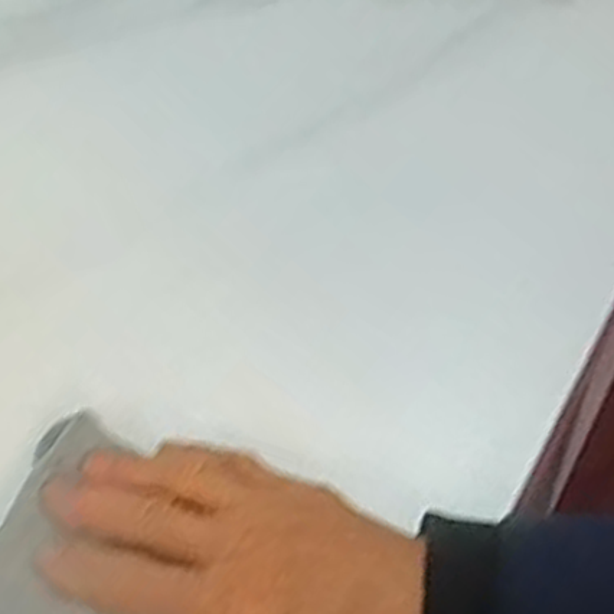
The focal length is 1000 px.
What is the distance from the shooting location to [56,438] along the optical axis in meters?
0.43

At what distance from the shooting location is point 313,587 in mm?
359

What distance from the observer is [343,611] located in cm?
35.3

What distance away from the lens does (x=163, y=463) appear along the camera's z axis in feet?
1.35

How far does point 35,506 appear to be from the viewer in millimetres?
415

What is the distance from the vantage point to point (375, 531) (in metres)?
0.39

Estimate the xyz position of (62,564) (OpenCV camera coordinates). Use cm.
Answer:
(-9.4, 9.7, 39.5)

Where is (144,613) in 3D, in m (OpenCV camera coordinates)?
(-0.059, 0.109, 0.378)

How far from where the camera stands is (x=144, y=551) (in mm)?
391

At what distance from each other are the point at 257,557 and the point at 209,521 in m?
0.03

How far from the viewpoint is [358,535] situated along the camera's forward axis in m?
0.38

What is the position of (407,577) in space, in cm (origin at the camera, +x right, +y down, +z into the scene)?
(3.3, 9.0, 35.7)

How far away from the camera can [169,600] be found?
37.7 centimetres

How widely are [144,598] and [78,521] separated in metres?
0.04
